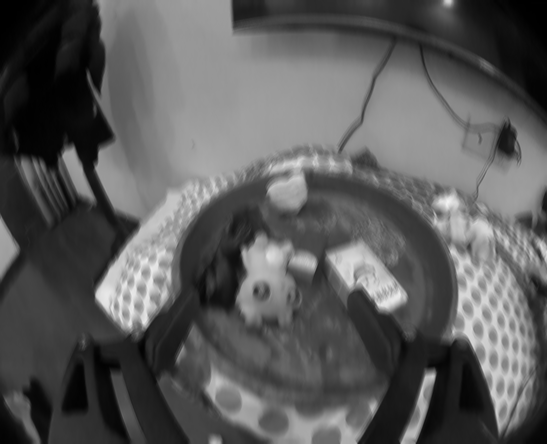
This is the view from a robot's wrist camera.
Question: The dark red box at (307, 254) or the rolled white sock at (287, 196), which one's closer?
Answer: the dark red box

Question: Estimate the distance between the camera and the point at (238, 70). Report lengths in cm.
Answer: about 40.2 centimeters

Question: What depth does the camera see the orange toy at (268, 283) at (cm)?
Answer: about 17.1 centimeters

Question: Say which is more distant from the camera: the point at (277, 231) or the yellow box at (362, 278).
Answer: the point at (277, 231)

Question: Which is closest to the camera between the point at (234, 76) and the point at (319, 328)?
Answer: the point at (319, 328)

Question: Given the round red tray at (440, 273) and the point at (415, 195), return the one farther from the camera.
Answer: the point at (415, 195)

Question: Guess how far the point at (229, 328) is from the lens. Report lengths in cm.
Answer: about 18.3 centimeters

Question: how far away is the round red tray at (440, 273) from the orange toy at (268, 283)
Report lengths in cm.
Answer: about 21.0 centimeters

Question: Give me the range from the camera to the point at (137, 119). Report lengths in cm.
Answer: about 60.7 centimeters

